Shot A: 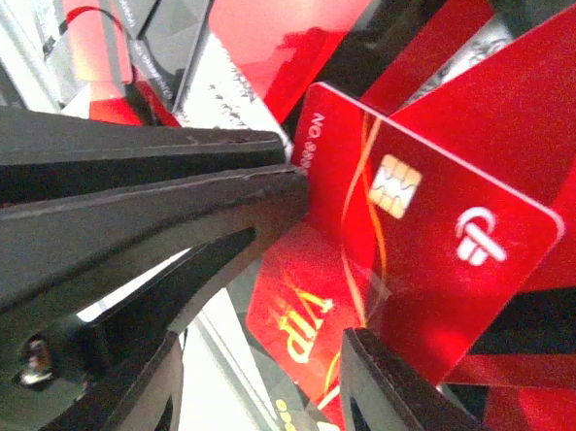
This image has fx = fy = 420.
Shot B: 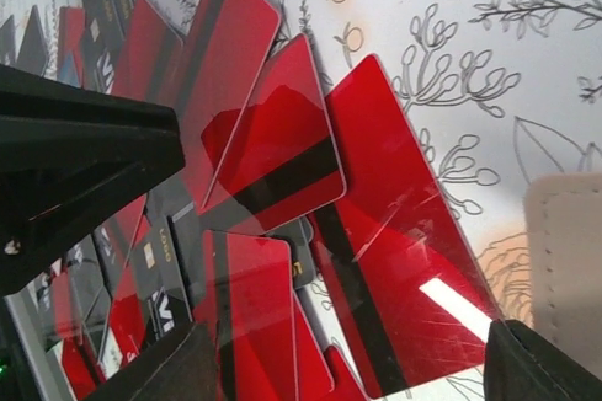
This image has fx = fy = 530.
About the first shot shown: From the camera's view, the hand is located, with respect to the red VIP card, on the left.
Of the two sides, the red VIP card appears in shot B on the right.
